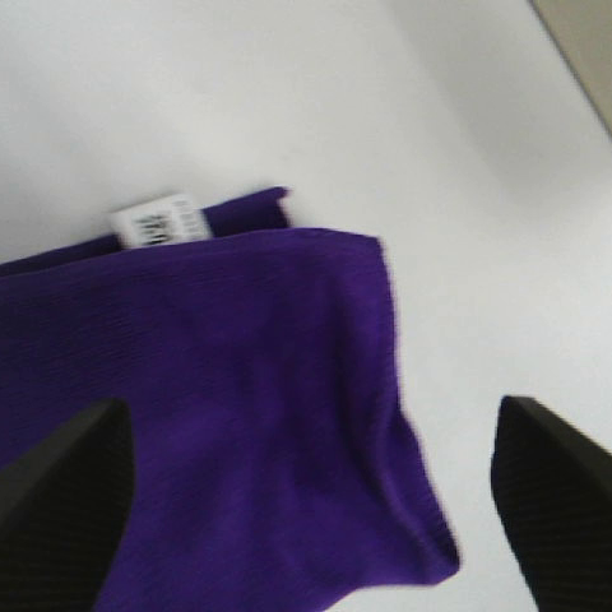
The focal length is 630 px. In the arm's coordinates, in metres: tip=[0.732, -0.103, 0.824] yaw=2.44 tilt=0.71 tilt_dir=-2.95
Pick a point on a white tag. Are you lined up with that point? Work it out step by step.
White tag: at (158, 223)
Where the gripper would land, going straight down: (172, 419)
Offset right in the image ~ -0.007 m
Offset up in the image ~ 0.063 m
Image right, in the arm's axes = (cos(yaw), sin(yaw)) = (cos(2.44), sin(2.44)) = (-0.764, 0.645)
Image up, in the arm's axes = (-sin(yaw), cos(yaw)) = (-0.645, -0.764)
Move = offset right * image right + offset up * image up = -0.007 * (-0.764, 0.645) + 0.063 * (-0.645, -0.764) = (-0.035, -0.053) m
New position = tip + move = (0.732, -0.103) + (-0.035, -0.053) = (0.697, -0.156) m
Distance to move = sqrt((-0.035)**2 + (-0.053)**2) = 0.064 m
Lined up (within 0.02 m)? 0.064 >= 0.02, so no
